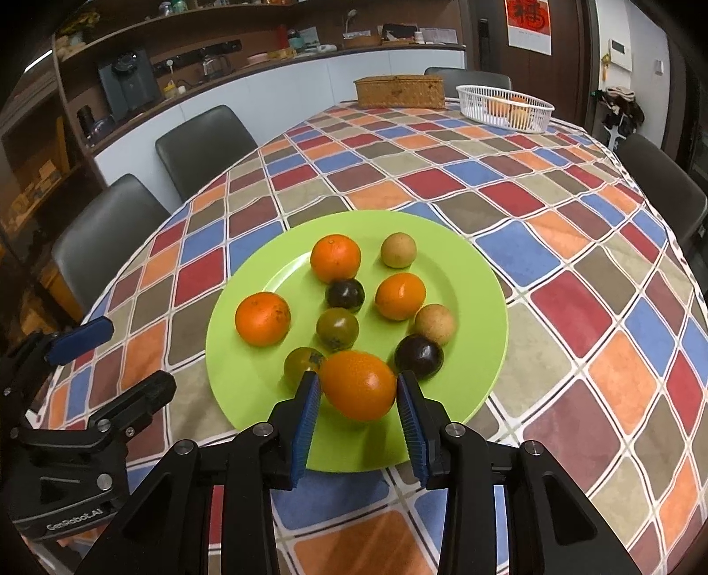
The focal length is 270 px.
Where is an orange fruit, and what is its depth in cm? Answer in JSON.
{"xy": [357, 382], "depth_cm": 11.3}
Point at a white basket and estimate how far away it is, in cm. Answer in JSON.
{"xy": [495, 106], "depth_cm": 44.7}
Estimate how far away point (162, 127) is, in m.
0.635
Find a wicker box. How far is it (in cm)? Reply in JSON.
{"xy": [375, 90], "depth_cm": 60.8}
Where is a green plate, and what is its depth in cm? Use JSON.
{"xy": [247, 380], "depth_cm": 16.9}
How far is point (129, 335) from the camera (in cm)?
23.4
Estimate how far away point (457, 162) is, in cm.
35.2
